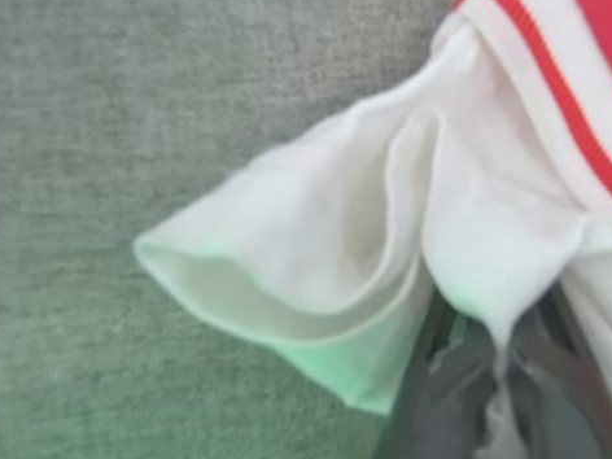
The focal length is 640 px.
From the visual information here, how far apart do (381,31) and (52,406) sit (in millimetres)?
64

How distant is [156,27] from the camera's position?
0.093 m

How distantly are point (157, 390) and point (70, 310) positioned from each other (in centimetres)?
1.5

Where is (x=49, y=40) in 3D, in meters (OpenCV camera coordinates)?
(-0.032, -0.025, 0.093)

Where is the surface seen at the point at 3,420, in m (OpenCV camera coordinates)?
(-0.035, 0.023, 0.092)

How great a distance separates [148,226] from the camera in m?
0.092

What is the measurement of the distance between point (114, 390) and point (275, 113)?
0.040m

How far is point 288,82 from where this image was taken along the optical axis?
0.305ft

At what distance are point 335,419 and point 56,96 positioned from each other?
0.183 ft

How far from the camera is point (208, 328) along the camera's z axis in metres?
0.092

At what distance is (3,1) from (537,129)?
0.244 ft

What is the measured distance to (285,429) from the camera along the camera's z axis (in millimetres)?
92

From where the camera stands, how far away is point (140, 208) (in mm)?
92

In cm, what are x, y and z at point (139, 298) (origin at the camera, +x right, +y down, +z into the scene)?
(-2.0, 0.8, 9.2)

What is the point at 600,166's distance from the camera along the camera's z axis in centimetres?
9.0

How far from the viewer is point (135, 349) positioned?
9.2cm

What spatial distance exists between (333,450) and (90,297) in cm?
3.7

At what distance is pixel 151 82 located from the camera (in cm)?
9.3
